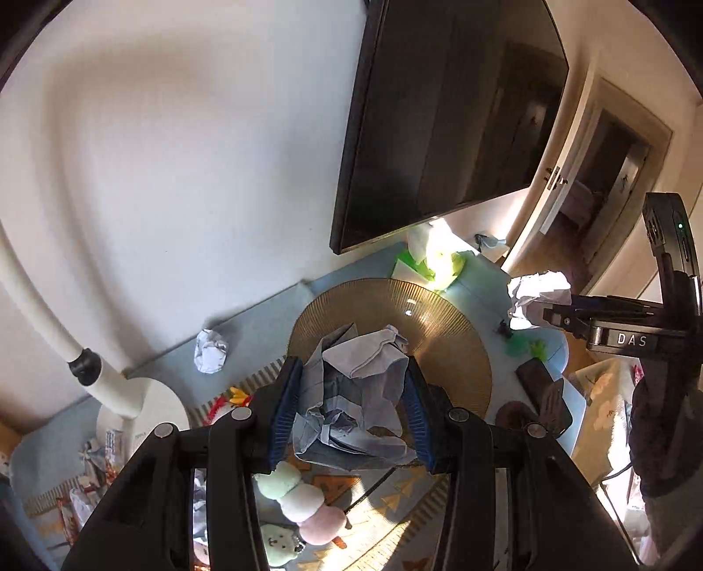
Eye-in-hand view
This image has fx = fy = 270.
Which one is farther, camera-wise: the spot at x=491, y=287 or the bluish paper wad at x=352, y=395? The spot at x=491, y=287.
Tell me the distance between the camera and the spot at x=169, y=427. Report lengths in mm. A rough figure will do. 63 mm.
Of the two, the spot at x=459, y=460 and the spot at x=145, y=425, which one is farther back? The spot at x=145, y=425.
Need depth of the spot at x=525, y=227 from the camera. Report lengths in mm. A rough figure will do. 1455 mm.
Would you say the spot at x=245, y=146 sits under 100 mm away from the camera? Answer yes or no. No.
